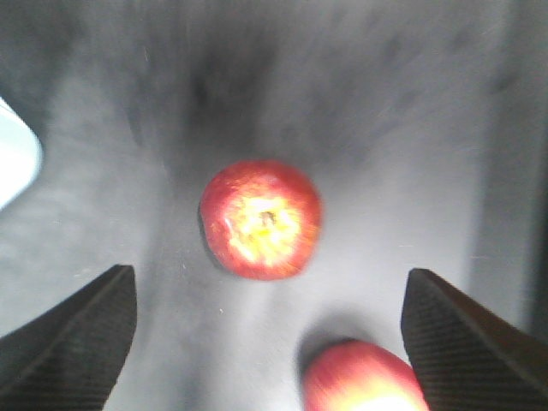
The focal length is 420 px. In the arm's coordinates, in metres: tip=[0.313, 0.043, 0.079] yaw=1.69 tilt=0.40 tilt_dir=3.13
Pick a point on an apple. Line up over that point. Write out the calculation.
Apple: at (261, 219)
Going straight down, the gripper lands at: (261, 253)
Gap right in the picture ≈ -0.001 m
Gap up in the picture ≈ 0.017 m
Picture right, in the arm's axes = (cos(yaw), sin(yaw)) = (cos(1.69), sin(1.69)) = (-0.119, 0.993)
Picture up, in the arm's axes = (-sin(yaw), cos(yaw)) = (-0.993, -0.119)
Move = gap right * picture right + gap up * picture up = -0.001 * (-0.119, 0.993) + 0.017 * (-0.993, -0.119) = (-0.017, -0.003) m
Target = tip + move = (0.313, 0.043) + (-0.017, -0.003) = (0.296, 0.040) m
Distance to move = sqrt((-0.017)^2 + (-0.003)^2) = 0.017 m
Lined up before moving (within 0.02 m)? 0.017 < 0.02, so yes
